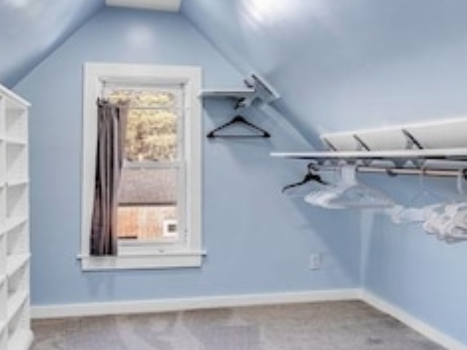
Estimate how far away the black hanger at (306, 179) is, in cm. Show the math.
Endpoints: (281, 191), (328, 182)
True size ≈ 38.7 cm
Size in the image = √((328 - 281)² + (191 - 182)²) = 48 px
Focal length ≈ 620 px
Depth = focal length · true size / size in the image = 620 · 38.7 / 48 = 499.9 cm
